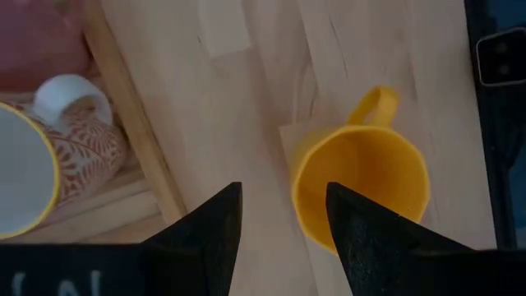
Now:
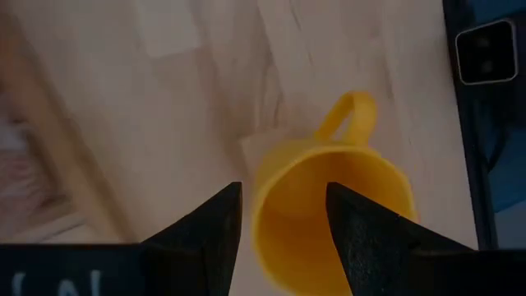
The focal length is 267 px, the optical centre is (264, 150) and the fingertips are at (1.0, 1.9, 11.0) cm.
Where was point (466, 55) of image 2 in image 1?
[486, 59]
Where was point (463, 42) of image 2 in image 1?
[483, 47]
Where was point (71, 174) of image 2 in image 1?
[142, 146]
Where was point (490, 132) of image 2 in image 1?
[508, 131]
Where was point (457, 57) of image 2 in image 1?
[477, 61]
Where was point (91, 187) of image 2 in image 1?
[158, 159]
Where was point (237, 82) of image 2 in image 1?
[280, 78]
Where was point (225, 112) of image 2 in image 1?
[268, 103]
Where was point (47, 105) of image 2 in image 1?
[129, 89]
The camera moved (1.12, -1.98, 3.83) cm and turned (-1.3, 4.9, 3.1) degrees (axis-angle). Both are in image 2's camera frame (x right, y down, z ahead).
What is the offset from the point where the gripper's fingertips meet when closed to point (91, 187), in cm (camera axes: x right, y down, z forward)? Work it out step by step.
In image 1: (158, 159)
Lens distortion: small
Corrected for the turn = (158, 159) rotated by (1.3, -4.9, -3.1) degrees = (131, 160)
Parallax in x = 131 − 91 = 40 px
Pixels from centre = 131 − 264 = -133 px
Depth = (focal length × move right − pixels from centre × move ahead) / parallax = (267 × 1.12 − (-133) × 3.83) / 40 = (299.04 − (-509.39)) / 40 = 808.43 / 40 = 20.2 cm
Right of the camera ≈ -13.3 cm
Down from the camera ≈ 2.8 cm
Offset = (right, down, depth) − fingertips = (-13.3, 2.8, 20.2) − (1.0, 1.9, 11.0) = (-14.3, 0.9, 9.2) cm
Between the fingers? no
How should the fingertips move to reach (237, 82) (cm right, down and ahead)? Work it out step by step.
In image 1: (280, 78)
Lens distortion: small
Corrected for the turn = (280, 78) rotated by (1.3, -4.9, -3.1) degrees = (253, 71)
Parallax in x = 253 − 237 = 16 px
Pixels from centre = 253 − 264 = -11 px
Depth = (focal length × move right − pixels from centre × move ahead) / parallax = (267 × 1.12 − (-11) × 3.83) / 16 = (299.04 − (-42.13)) / 16 = 341.17 / 16 = 21.3 cm
Right of the camera = (x − centre x) × depth / focal length = (237 − 264) × 21.3 / 267 = -2.2 cm
Down from the camera = (y − centre y) × depth / focal length = (82 − 150) × 21.3 / 267 = -5.4 cm
Offset = (right, down, depth) − fingertips = (-2.2, -5.4, 21.3) − (1.0, 1.9, 11.0) = (-3.2, -7.3, 10.3) cm
Between the fingers? no
